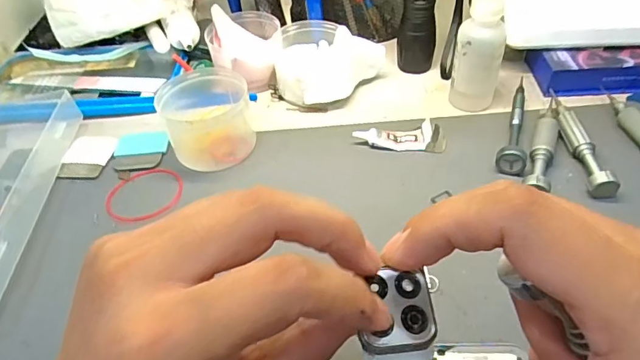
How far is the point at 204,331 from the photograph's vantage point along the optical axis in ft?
0.39

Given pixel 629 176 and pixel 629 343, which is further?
pixel 629 176

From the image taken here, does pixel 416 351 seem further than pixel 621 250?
Yes

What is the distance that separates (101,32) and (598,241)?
1.510 ft

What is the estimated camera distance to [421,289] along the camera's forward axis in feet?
0.55

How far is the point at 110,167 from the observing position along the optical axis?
1.156 feet

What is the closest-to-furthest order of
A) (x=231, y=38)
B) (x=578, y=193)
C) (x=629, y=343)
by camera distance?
(x=629, y=343)
(x=578, y=193)
(x=231, y=38)

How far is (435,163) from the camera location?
13.31 inches

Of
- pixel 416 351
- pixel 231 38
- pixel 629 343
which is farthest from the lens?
pixel 231 38

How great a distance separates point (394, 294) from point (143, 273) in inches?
3.31

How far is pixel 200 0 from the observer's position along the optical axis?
475mm

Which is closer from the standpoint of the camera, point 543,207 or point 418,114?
point 543,207

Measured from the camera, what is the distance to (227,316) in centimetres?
12.1

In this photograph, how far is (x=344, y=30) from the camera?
1.306ft

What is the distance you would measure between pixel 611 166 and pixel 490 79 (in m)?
0.10

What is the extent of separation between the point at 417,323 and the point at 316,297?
0.05m

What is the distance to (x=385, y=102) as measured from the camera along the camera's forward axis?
402 mm

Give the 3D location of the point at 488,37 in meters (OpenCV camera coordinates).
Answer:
(0.123, -0.104, 0.340)

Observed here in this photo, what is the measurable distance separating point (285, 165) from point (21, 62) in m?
0.32

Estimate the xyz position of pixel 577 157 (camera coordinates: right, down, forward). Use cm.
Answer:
(17.7, -1.6, 32.4)

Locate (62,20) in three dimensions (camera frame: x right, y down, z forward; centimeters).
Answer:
(-23.8, -14.8, 43.5)

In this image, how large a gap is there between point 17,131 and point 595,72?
481 millimetres

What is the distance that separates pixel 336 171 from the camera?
1.143ft
